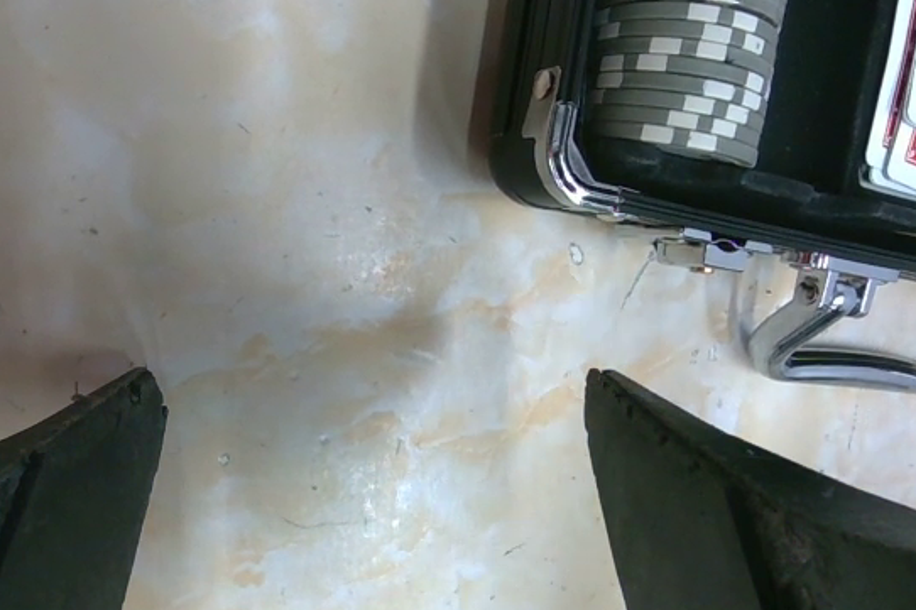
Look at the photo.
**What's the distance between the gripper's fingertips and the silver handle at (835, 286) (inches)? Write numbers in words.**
Five inches.

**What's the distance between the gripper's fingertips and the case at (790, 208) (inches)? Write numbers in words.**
Four inches.

